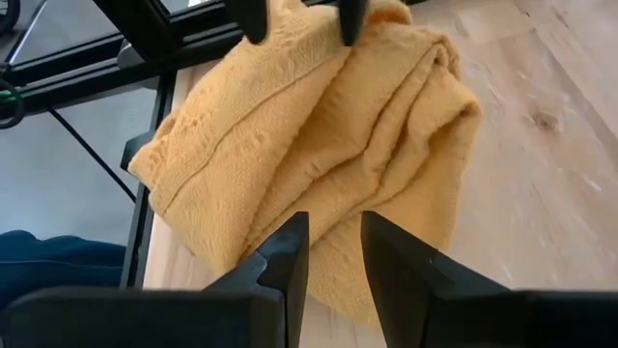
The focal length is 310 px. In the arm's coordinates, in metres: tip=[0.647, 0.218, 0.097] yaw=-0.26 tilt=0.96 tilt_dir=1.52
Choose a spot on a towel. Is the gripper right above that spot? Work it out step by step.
Towel: pixel (333, 207)
Spot straight below the gripper: (369, 285)
Gap right in the image ≈ -0.009 m
Gap up in the image ≈ 0.027 m
Image right, in the arm's axes = (cos(yaw), sin(yaw)) = (cos(-0.26), sin(-0.26)) = (0.966, -0.257)
Image up, in the arm's axes = (-sin(yaw), cos(yaw)) = (0.257, 0.966)
Move = gap right * image right + gap up * image up = -0.009 * (0.966, -0.257) + 0.027 * (0.257, 0.966) = (-0.002, 0.028) m
Target = tip + move = (0.647, 0.218) + (-0.002, 0.028) = (0.645, 0.246) m
Distance to move = sqrt((-0.002)^2 + 0.028^2) = 0.028 m
Lined up (within 0.02 m)? 0.028 >= 0.02, so no
